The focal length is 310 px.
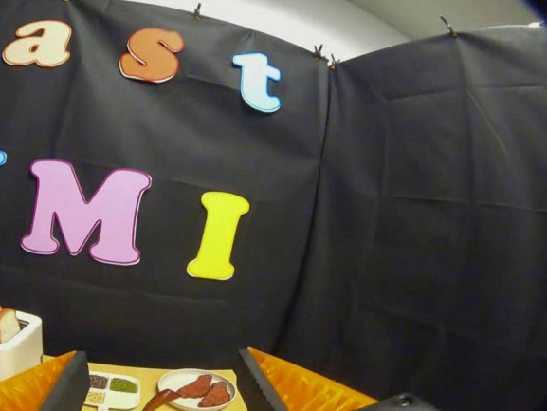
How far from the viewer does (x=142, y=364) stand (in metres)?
0.78

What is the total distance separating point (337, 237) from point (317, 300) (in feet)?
0.82

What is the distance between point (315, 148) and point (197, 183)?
50.4 cm

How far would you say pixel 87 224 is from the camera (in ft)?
2.40

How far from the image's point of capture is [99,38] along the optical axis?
0.76m

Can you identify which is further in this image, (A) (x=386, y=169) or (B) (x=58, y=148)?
(A) (x=386, y=169)

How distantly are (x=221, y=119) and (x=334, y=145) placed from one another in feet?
1.49

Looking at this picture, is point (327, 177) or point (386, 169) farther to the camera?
point (327, 177)

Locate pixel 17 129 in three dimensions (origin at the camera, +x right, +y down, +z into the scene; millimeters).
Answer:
(-714, -274, 627)

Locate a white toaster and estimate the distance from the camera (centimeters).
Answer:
[3,354], 34.6 centimeters

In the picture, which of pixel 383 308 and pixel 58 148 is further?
pixel 383 308

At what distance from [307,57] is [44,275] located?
1392mm

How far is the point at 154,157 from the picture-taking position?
2.764ft

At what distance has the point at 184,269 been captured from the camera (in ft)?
2.85

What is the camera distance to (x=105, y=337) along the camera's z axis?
0.73 m

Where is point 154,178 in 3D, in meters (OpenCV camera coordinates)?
(-0.345, -0.091, 0.837)

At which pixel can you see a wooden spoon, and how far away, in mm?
(153,407), 363 mm

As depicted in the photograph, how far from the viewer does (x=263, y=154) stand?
3.386 ft

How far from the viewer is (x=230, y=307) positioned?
0.94 metres
